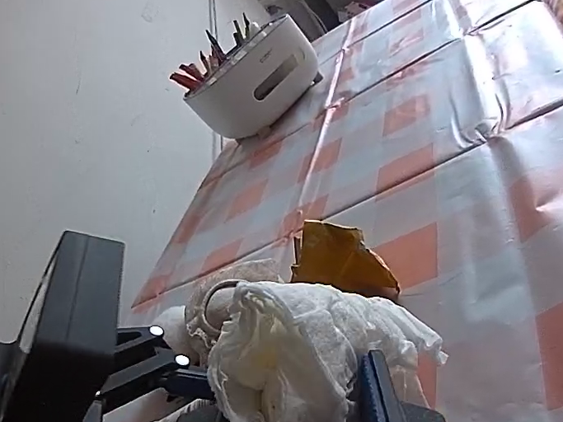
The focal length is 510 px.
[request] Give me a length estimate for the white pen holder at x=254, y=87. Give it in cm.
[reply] 20.5
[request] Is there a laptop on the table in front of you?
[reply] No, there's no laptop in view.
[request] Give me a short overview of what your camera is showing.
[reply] The view is tilted, showing a table covered with a shiny, creased white and orange-red checked cloth beside a pale wall. Your black gripper is at the bottom, around a crumpled white bundle, with a piece of crumpled yellow-brown material just behind it. Further back, a white container holds pens and pencils.
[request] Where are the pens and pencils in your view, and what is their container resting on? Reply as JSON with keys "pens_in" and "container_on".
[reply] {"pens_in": "white container", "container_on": "checked tablecloth"}
